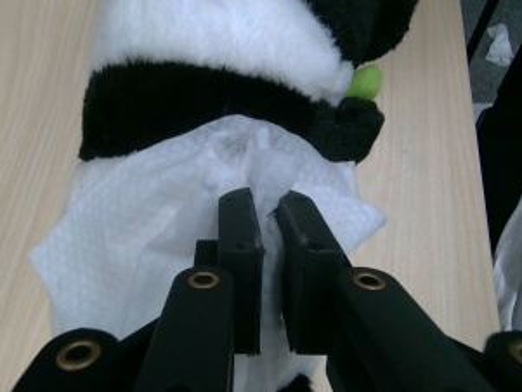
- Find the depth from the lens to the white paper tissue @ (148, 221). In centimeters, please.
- 10.9 cm
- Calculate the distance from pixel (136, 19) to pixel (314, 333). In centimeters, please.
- 11.3 cm
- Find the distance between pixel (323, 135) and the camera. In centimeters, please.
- 14.3 cm
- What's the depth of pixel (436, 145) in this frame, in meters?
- 0.258 m
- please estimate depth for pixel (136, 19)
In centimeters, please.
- 12.4 cm
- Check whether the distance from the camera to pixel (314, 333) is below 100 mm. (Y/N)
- Y
